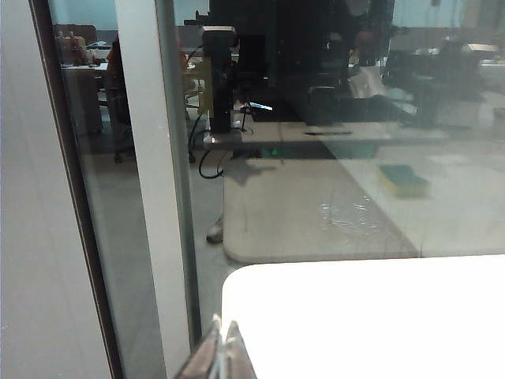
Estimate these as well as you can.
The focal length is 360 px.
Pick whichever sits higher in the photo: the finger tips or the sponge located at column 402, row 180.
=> the sponge located at column 402, row 180
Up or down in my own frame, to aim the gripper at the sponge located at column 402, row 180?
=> down
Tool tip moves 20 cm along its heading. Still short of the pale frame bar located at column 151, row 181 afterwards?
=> yes
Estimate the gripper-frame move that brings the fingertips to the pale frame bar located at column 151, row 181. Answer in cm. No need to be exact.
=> 10 cm left, then 8 cm down, then 25 cm forward
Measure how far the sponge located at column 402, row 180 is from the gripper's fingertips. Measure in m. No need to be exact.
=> 0.42 m
